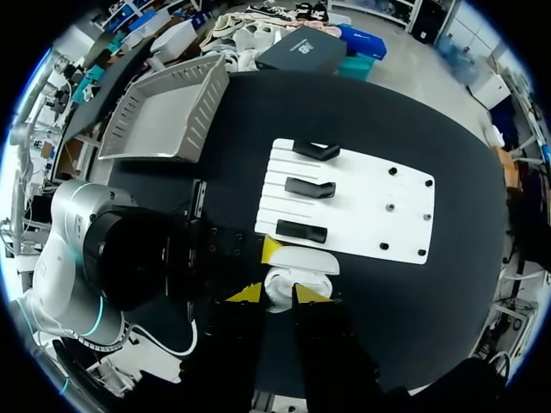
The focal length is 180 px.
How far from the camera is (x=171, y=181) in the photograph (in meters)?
0.314

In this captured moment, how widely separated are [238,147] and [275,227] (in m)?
0.156

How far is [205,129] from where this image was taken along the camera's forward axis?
297mm

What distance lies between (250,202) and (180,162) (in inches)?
6.77

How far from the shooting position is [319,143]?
0.278 metres

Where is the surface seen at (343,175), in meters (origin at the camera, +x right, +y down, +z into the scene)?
(0.098, -0.063, 0.262)

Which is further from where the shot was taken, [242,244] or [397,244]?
[397,244]

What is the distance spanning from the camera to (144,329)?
11.95 inches

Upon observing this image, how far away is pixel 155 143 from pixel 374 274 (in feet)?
1.725

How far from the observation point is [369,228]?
0.251 metres

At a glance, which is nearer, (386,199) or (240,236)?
(240,236)

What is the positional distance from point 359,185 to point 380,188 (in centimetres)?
3.7

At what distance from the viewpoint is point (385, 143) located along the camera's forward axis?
0.262 m

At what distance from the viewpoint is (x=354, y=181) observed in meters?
0.259

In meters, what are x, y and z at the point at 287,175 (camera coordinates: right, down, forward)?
(0.013, -0.062, 0.274)

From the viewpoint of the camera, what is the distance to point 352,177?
0.260 meters

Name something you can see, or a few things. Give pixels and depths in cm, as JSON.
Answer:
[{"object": "case", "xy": [293, 279], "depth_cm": 12.5}]

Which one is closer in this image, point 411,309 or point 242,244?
point 242,244
